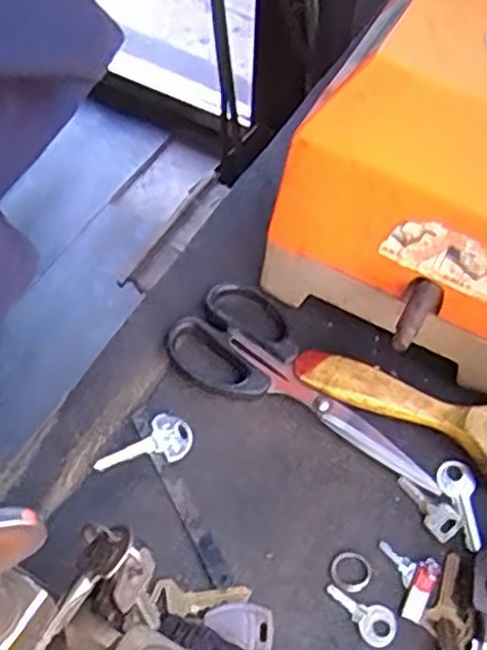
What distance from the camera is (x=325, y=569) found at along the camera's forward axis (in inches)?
14.39

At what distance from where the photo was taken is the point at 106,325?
1362 millimetres

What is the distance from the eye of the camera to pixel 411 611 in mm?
358

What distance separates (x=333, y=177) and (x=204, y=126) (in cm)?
119.5

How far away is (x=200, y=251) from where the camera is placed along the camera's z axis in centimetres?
47.2

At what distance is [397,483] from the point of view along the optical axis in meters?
0.39

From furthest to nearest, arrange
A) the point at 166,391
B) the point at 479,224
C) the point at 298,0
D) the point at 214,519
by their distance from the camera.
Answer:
the point at 298,0 → the point at 166,391 → the point at 214,519 → the point at 479,224

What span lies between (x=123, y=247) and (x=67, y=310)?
0.16 meters

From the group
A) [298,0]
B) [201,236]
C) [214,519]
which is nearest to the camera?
[214,519]

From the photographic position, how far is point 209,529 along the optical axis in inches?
14.69

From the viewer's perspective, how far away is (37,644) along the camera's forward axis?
231 millimetres

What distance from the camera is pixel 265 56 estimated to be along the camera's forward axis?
123.1cm

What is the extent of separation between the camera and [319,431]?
408mm

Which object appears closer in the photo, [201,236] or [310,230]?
[310,230]

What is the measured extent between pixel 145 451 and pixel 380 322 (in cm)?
14.7

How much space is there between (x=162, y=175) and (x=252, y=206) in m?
1.06

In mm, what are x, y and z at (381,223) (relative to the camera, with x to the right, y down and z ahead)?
(68, -49, 371)

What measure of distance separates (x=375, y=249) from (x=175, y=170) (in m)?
1.18

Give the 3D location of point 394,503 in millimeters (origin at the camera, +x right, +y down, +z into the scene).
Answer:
(80, 94, 388)

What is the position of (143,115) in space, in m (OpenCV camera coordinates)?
(-0.204, -0.428, 1.570)

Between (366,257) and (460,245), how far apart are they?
0.171 feet

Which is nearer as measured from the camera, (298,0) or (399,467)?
(399,467)

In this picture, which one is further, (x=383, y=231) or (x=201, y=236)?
(x=201, y=236)
